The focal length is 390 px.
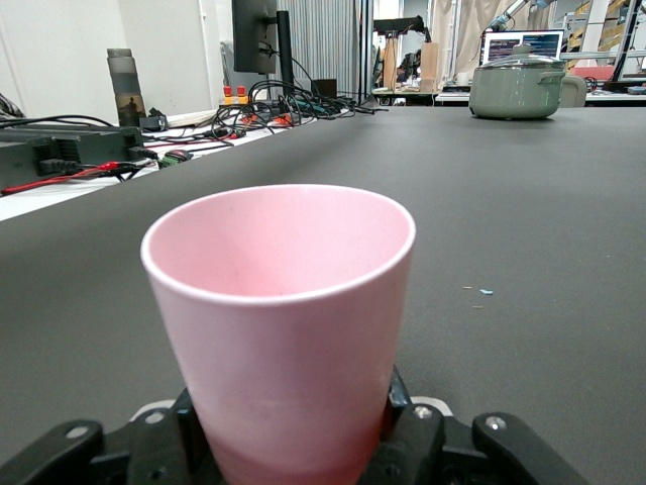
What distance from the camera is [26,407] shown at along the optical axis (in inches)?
6.04

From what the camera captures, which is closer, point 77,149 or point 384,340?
point 384,340

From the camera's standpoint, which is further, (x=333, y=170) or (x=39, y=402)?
(x=333, y=170)

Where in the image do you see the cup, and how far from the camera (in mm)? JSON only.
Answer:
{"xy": [288, 303], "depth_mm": 79}

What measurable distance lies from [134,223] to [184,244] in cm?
27.0

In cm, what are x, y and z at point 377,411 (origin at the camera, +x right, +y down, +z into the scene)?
(1.4, 4.7, 11.0)

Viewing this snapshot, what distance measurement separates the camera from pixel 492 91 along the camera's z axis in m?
1.090

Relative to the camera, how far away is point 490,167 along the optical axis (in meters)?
0.543

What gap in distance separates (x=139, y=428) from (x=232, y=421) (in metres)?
0.032

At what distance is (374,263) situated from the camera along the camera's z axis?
125 millimetres

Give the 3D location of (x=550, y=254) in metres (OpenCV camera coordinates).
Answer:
(0.158, 0.005, 0.274)

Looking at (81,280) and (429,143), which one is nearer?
(81,280)

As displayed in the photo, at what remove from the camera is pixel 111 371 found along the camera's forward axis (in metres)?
0.172

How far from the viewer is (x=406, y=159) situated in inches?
23.73

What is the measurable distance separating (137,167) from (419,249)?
0.438 meters

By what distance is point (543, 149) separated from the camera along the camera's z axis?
0.661 m

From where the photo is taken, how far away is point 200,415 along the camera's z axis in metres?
0.109

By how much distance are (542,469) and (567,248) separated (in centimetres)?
23.6
